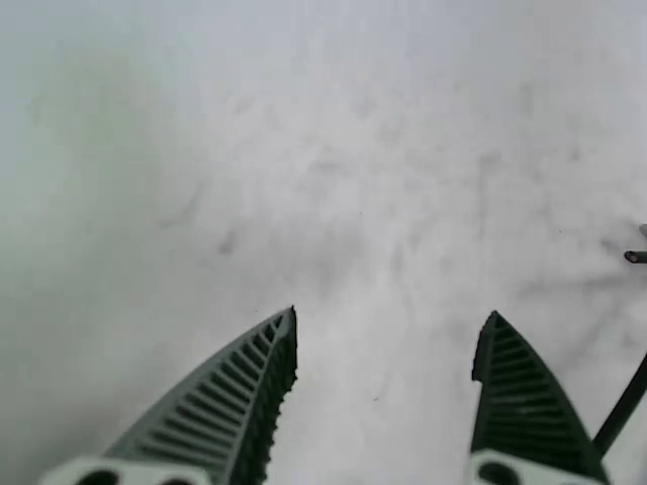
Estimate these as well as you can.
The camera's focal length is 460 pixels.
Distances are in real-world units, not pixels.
As the crow flies, the spot at (534, 247) to the spot at (510, 403) is 0.099 m.
As the crow flies, the spot at (430, 427) to the spot at (377, 175) is 0.091 m.
As the crow flies, the spot at (112, 65) to the spot at (228, 20) is 0.049 m.
From the lens, the spot at (430, 427) is about 0.158 m away.
Between the spot at (510, 403) and the spot at (228, 20), the one more in the foreground is the spot at (510, 403).
The estimated depth of the spot at (112, 65) from the camera is 0.182 m.
